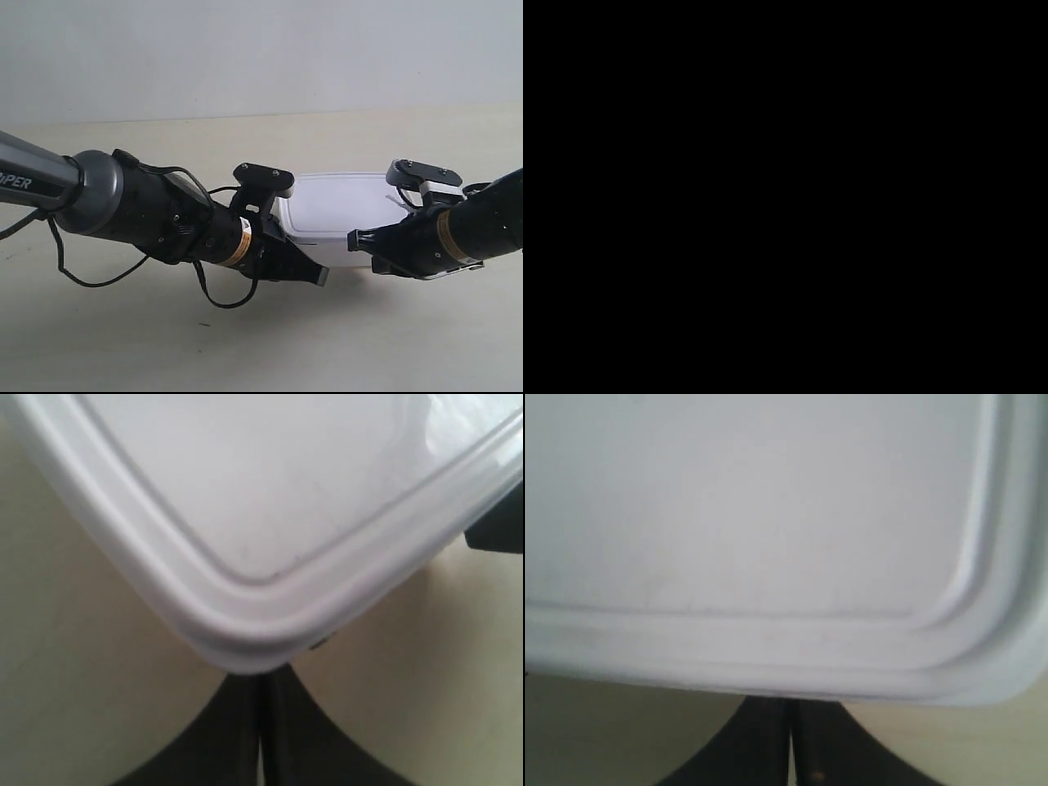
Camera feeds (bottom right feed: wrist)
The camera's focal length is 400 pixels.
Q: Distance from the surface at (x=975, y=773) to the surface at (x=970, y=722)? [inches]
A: 0.6in
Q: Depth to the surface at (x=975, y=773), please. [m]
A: 0.119m
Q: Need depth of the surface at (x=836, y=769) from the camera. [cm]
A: 6.4cm
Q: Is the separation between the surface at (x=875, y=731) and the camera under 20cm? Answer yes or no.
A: yes
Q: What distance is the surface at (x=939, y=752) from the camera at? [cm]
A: 12.3cm
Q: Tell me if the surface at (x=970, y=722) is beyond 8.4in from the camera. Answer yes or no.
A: no
